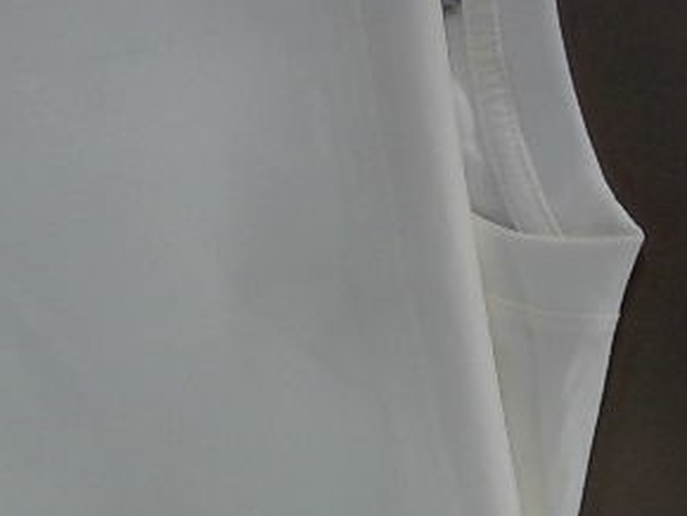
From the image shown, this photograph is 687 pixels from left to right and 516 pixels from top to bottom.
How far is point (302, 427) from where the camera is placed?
33.2 centimetres

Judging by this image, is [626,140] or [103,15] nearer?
[626,140]

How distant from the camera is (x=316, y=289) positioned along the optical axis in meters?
0.33

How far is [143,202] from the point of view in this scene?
0.36 metres

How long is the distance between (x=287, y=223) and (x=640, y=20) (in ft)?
0.40

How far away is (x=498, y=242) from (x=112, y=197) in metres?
0.13

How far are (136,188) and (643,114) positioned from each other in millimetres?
164

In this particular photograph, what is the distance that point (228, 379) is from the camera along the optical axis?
0.34 m

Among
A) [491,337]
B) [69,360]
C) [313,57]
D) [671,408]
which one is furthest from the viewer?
[69,360]

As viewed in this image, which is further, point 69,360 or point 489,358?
point 69,360

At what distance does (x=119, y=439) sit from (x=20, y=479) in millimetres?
41

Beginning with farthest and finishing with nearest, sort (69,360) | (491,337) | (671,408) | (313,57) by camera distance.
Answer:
(69,360) → (313,57) → (491,337) → (671,408)

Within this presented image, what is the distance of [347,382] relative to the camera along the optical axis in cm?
32.6

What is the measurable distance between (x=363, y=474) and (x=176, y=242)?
95mm

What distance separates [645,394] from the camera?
28.8cm

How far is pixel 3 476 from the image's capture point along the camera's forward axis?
378 millimetres

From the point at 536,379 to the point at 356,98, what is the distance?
98 millimetres

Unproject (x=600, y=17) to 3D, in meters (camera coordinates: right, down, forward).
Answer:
(0.071, -0.067, 0.297)

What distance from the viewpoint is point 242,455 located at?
340mm

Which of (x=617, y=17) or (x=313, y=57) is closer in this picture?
(x=617, y=17)

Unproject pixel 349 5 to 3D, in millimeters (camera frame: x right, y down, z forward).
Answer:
(2, -76, 326)

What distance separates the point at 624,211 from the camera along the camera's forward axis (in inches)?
11.47

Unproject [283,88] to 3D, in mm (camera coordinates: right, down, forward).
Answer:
(-18, -52, 336)
